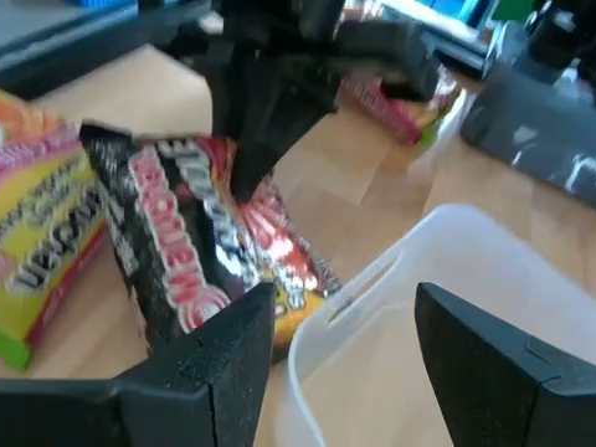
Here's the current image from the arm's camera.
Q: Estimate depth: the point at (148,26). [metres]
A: 0.373 m
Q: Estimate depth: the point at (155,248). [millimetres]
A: 176 mm
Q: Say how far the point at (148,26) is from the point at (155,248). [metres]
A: 0.286 m
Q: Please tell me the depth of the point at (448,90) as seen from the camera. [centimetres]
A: 39.8 cm
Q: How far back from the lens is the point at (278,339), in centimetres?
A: 18.9 cm
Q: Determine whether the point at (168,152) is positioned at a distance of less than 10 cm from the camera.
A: Nope
